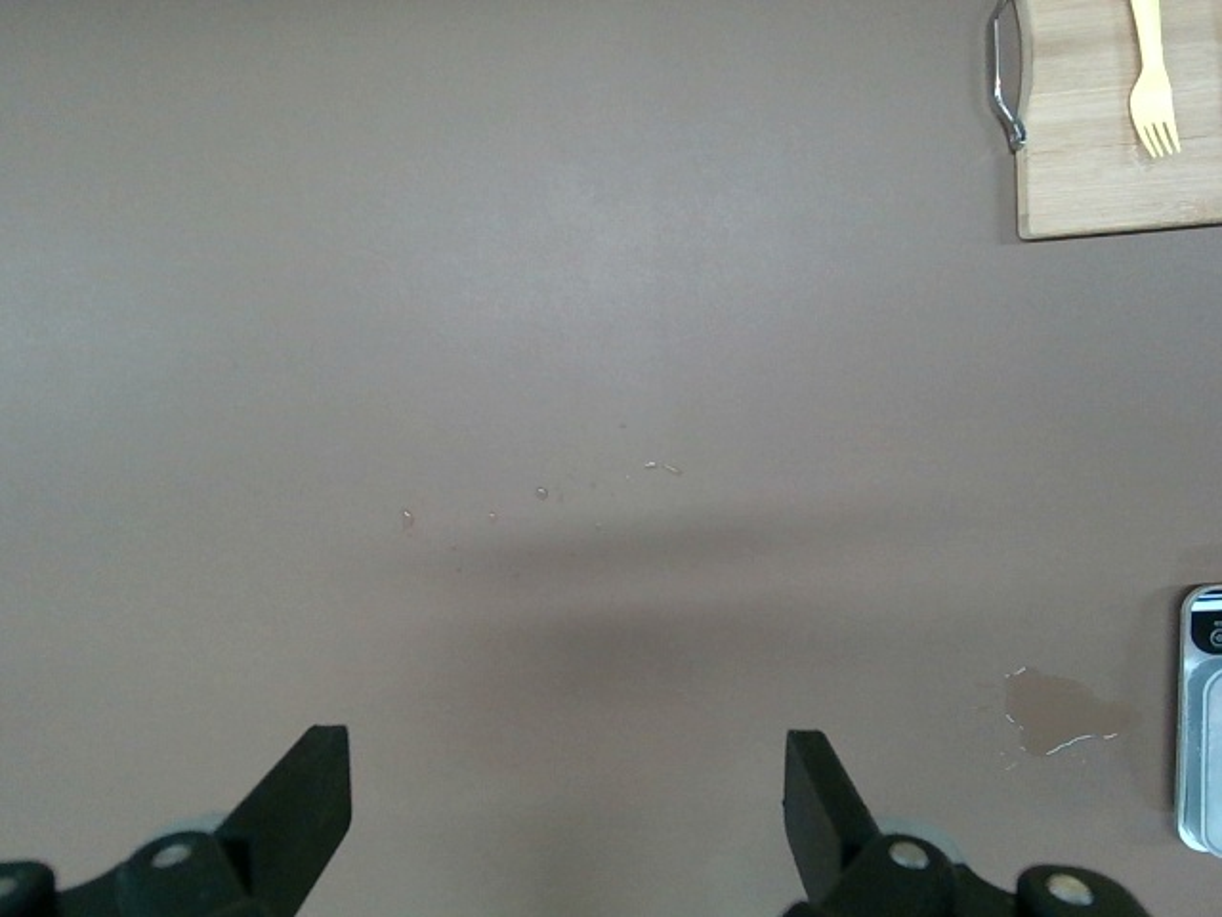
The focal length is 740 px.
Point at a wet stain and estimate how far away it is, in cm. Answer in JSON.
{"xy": [1054, 711], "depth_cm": 55.7}
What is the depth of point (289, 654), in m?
0.577
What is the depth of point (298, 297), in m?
0.535
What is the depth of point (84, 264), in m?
0.538
